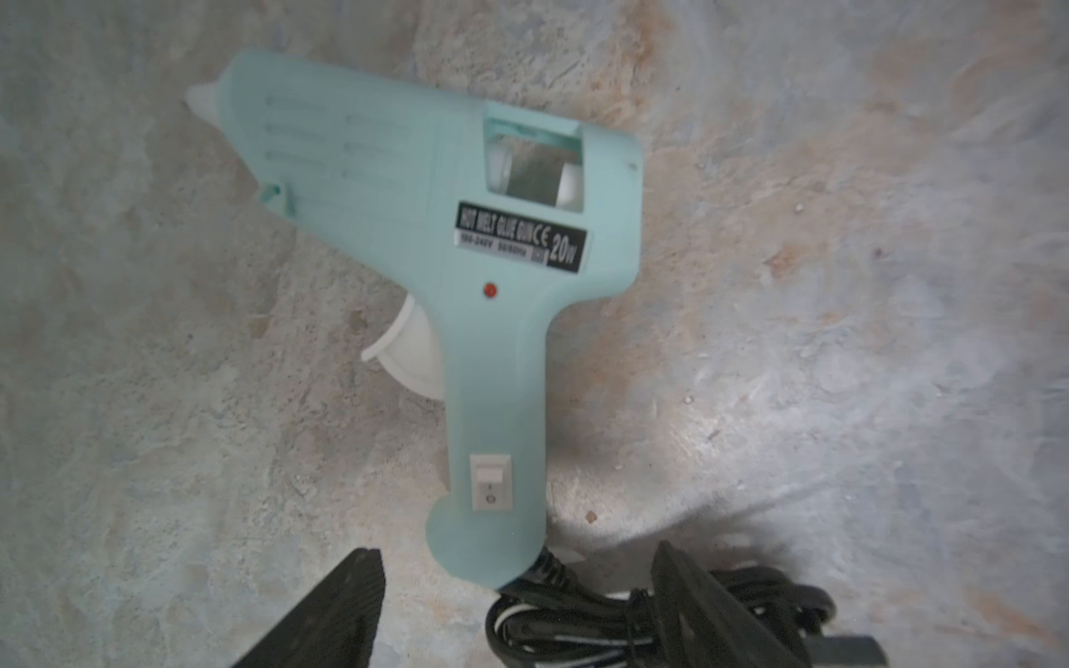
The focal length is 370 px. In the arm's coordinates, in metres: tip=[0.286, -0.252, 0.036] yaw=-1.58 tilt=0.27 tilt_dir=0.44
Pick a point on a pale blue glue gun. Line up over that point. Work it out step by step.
Pale blue glue gun: at (380, 161)
Where the gripper would land: (521, 548)
Error right in the image ≈ -0.031 m
Error up in the image ≈ 0.091 m
Image right, in the arm's axes = (cos(yaw), sin(yaw)) = (cos(-1.58), sin(-1.58)) = (-0.009, -1.000)
Image up, in the arm's axes = (-sin(yaw), cos(yaw)) = (1.000, -0.009)
Move = error right · image right + error up · image up = -0.031 · (-0.009, -1.000) + 0.091 · (1.000, -0.009) = (0.091, 0.030) m
Goal = tip + move = (0.286, -0.252) + (0.091, 0.030) = (0.377, -0.222) m
Distance to move = √(0.091² + 0.030²) = 0.096 m
Lined up before moving (within 0.02 m)? 0.096 ≥ 0.02, so no
